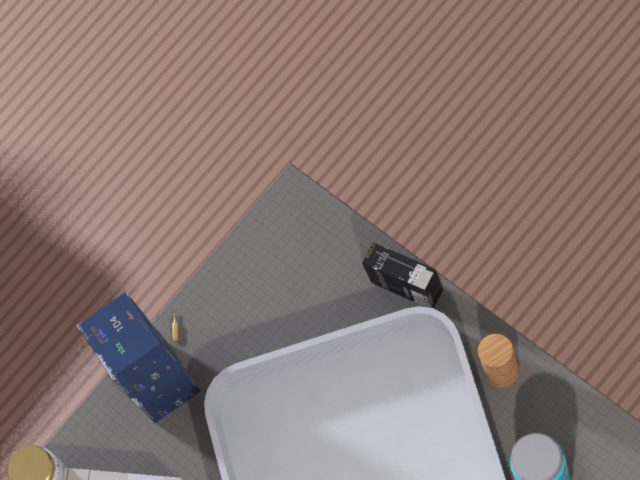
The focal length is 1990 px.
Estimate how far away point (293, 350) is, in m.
2.363
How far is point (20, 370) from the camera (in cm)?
346.0
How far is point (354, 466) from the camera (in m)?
2.354
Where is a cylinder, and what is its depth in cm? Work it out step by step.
Pixel: (498, 360)
Endpoints: (483, 365), (514, 355)
Size in pixels = √((514 - 483)² + (365 - 355)²) = 33 px
Actual size ≈ 3.8 cm
Depth = focal length × actual size / size in pixels = 1990 × 3.8 / 33 = 229.2 cm
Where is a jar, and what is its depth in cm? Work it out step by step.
Pixel: (538, 459)
Endpoints: (511, 456), (564, 456)
Size in pixels = 564 - 511 = 53 px
Actual size ≈ 5.8 cm
Depth = focal length × actual size / size in pixels = 1990 × 5.8 / 53 = 217.8 cm
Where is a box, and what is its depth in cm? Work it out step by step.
Pixel: (402, 275)
Endpoints: (364, 258), (440, 292)
Size in pixels = √((440 - 364)² + (292 - 258)²) = 83 px
Actual size ≈ 10.5 cm
Depth = focal length × actual size / size in pixels = 1990 × 10.5 / 83 = 251.7 cm
